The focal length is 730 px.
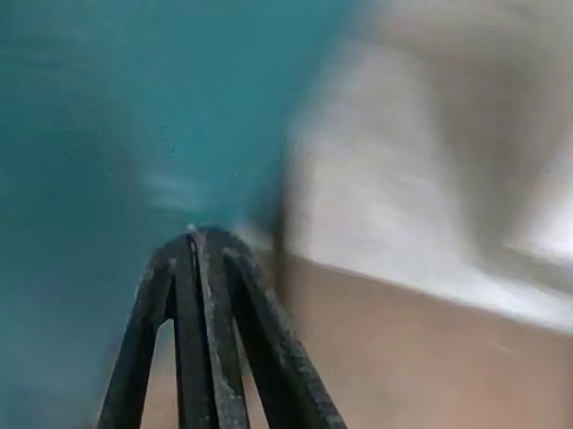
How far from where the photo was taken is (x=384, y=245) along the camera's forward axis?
0.99m

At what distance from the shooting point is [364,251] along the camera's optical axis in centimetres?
98.6

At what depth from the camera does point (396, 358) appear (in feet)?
2.91

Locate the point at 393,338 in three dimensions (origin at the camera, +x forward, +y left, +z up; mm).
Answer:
(905, -124, -149)

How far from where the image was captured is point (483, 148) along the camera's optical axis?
112.0 cm

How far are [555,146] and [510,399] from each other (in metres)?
0.28

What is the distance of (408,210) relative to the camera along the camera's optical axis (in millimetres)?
1037

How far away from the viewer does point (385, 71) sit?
1.21 metres

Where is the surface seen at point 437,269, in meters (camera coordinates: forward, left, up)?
(0.977, -0.185, -0.072)

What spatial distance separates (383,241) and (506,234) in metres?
0.16

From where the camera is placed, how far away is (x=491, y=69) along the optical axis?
1228 millimetres

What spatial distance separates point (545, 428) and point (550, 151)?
303mm

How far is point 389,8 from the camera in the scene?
129.3 cm

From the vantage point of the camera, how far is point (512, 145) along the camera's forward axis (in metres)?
1.13

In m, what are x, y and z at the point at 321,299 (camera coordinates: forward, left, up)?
(0.929, -0.040, -0.107)
